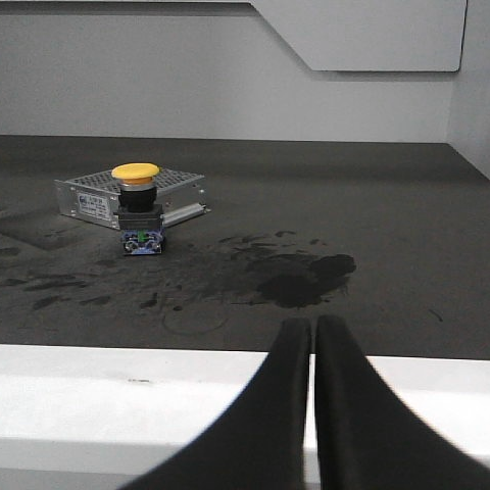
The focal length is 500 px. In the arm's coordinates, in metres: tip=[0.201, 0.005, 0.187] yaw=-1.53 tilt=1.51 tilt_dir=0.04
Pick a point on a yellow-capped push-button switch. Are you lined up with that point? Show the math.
Yellow-capped push-button switch: pixel (134, 174)
Going straight down, the gripper lands: below the picture
Error right in the picture ≈ -0.143 m
Error up in the picture ≈ 0.305 m
Picture right, in the arm's axes = (cos(yaw), sin(yaw)) = (cos(-1.53), sin(-1.53)) = (0.041, -0.999)
Picture up, in the arm's axes = (-sin(yaw), cos(yaw)) = (0.999, 0.041)
Move = error right × picture right + error up × picture up = -0.143 × (0.041, -0.999) + 0.305 × (0.999, 0.041) = (0.299, 0.155) m
Target = tip + move = (0.201, 0.005) + (0.299, 0.155) = (0.500, 0.160) m
Length of the move = √(0.299² + 0.155²) = 0.337 m
Lined up (within 0.02 m)? 0.337 ≥ 0.02, so no
